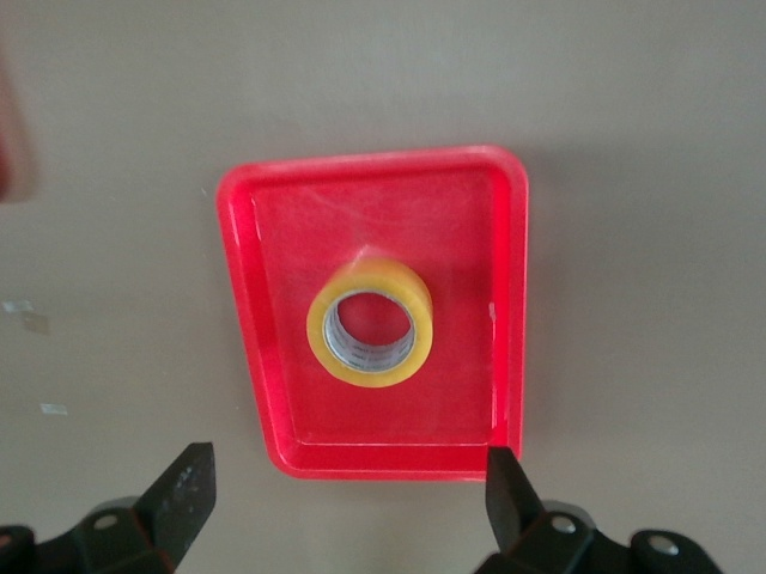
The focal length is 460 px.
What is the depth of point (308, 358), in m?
0.48
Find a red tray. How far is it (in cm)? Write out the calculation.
Location: (443, 212)
Edges: (238, 312), (523, 312)
Size in pixels = 523 - 238 = 285 px
Actual size ~ 26.3 cm
Distance = focal length * actual size / size in pixels = 460 * 26.3 / 285 = 42.4 cm
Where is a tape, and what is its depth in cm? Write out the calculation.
Location: (360, 364)
Edges: (369, 258), (369, 386)
Size in pixels = 386 - 258 = 128 px
Actual size ~ 11.8 cm
Distance = focal length * actual size / size in pixels = 460 * 11.8 / 128 = 42.4 cm
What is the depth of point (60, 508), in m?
0.60
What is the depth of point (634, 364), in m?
0.45
